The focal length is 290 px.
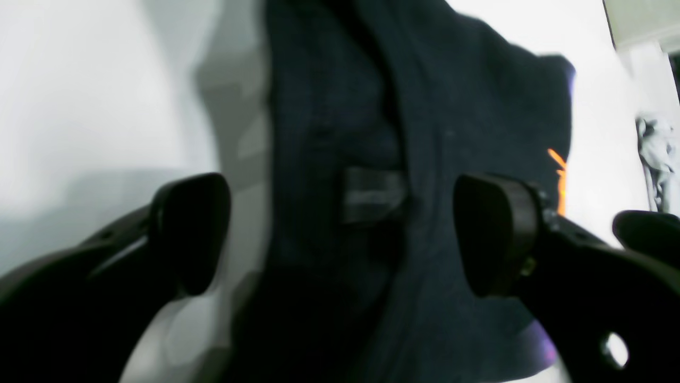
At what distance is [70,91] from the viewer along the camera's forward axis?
0.325ft

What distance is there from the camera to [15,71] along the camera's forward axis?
0.092 m

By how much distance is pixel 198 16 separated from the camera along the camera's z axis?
124 millimetres

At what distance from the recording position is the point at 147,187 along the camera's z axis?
0.110m

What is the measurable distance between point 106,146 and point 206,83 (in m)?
0.045

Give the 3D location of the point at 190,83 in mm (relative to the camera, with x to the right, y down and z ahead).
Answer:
(-65, -46, 120)

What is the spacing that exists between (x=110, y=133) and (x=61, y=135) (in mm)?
14

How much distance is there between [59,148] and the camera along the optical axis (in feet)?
0.316

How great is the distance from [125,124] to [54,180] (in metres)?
0.029

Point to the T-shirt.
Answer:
[425,133]

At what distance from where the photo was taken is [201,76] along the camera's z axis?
0.402 feet

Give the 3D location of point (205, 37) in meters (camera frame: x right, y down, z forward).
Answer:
(-0.061, -0.068, 0.124)

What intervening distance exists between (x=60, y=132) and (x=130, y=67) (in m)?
0.034

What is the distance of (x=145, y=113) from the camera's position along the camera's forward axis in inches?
4.35

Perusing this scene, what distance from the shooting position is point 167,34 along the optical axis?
0.382ft

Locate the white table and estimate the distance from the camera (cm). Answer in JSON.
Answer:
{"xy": [96, 96], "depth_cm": 10.3}
